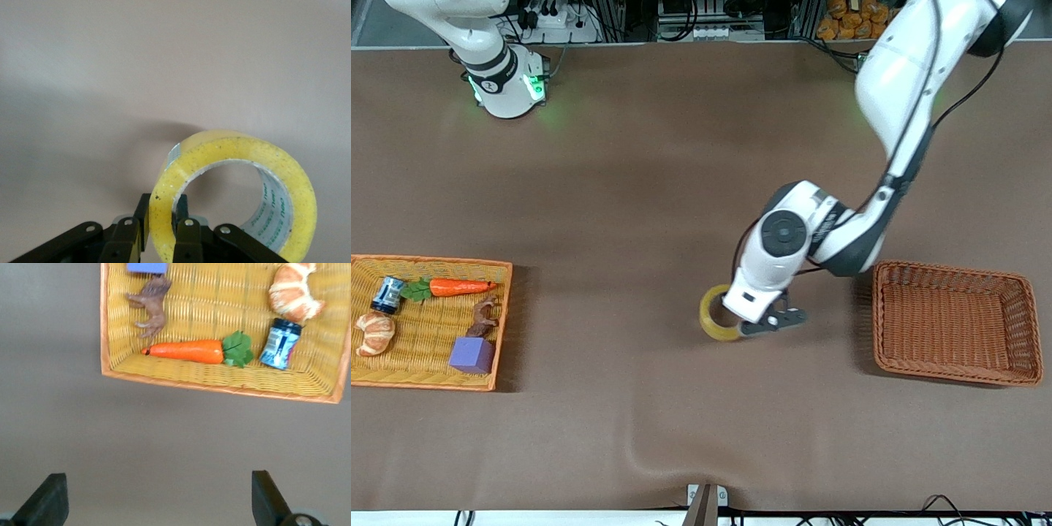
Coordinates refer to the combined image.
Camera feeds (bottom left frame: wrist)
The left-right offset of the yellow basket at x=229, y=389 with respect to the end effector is 9.1 centimetres to the right.
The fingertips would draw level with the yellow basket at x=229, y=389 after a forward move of 34.7 centimetres.
